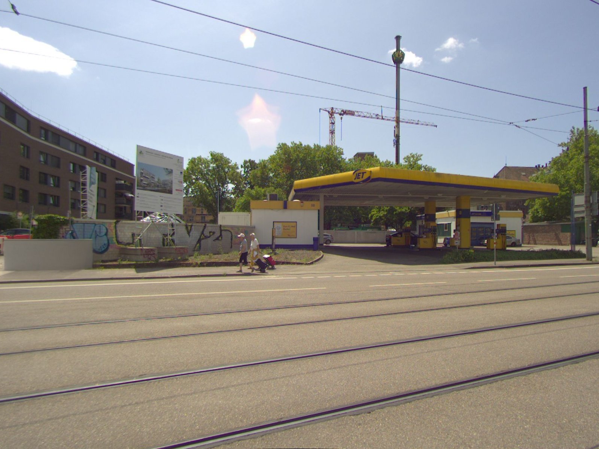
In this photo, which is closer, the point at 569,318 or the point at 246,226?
the point at 569,318

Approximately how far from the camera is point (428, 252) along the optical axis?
27.0 metres

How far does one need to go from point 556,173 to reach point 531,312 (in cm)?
6258

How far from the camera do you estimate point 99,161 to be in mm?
71179

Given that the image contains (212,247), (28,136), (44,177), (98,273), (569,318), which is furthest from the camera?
(44,177)

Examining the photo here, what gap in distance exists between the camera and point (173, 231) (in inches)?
784

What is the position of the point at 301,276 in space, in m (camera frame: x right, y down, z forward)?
(0.06, 1.75, 12.89)

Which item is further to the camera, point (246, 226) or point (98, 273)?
point (246, 226)

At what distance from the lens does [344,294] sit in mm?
8850

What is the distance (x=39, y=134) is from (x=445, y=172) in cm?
5594

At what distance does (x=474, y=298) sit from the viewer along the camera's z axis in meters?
8.58

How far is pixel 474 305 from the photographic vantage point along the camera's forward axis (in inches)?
297

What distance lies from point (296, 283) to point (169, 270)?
20.2 ft

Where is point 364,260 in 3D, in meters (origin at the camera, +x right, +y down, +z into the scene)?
(3.61, 1.91, 20.56)

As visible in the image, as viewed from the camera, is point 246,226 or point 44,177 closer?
point 246,226

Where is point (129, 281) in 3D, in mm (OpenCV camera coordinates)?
(-5270, 1685, 11411)

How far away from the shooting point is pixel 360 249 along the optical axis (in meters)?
26.8

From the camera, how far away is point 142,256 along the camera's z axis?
658 inches

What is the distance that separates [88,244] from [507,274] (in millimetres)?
17559

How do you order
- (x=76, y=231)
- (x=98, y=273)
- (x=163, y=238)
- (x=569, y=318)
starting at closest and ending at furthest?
(x=569, y=318) → (x=98, y=273) → (x=76, y=231) → (x=163, y=238)

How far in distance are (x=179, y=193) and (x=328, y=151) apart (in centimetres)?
5167

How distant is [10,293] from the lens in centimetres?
887

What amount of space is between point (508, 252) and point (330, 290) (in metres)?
20.2
